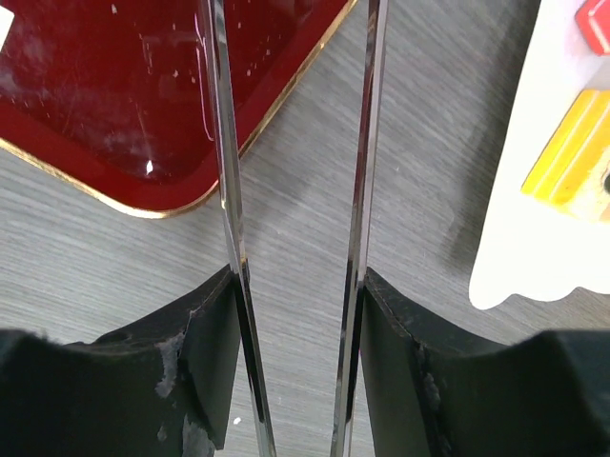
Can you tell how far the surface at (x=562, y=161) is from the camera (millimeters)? Around 202 mm
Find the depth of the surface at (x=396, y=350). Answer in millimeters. Around 79 mm
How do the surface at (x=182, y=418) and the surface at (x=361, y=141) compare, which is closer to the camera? The surface at (x=182, y=418)
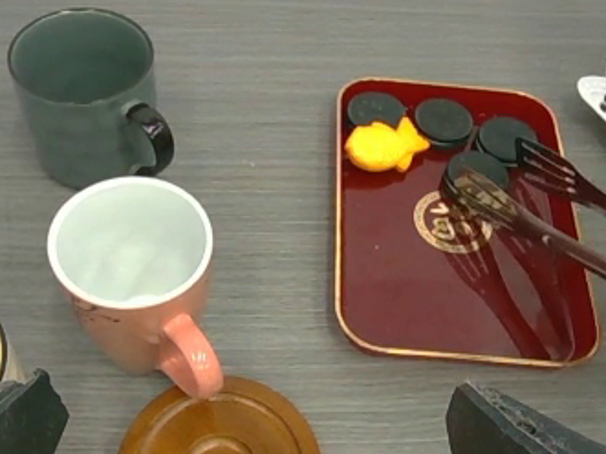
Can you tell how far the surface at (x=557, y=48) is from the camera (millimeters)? Around 650 mm
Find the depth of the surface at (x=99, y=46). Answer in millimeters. Around 494 mm
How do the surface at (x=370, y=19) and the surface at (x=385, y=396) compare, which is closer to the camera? The surface at (x=385, y=396)
